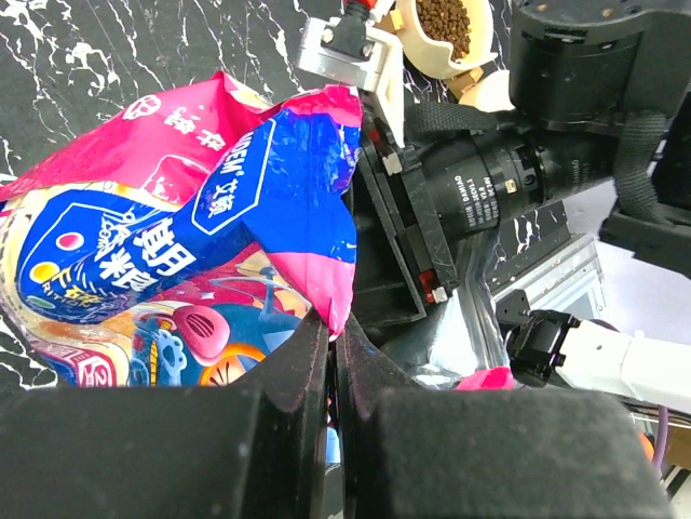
[request] How far does the camera sit from the cream bowl at pixel (416, 32)? Measure in cm. Tell me briefly.
[reply] 47.6 centimetres or so.
[request] In this picture, how far from the camera is the spot at (117, 145)? Measure in cm. Tell me briefly.
[reply] Depth: 15.9 centimetres.
[request] As seen in the photo, which lies farther from the camera: the spot at (207, 364) or the spot at (48, 367)? Tell me briefly.
[reply] The spot at (48, 367), it's more distant.
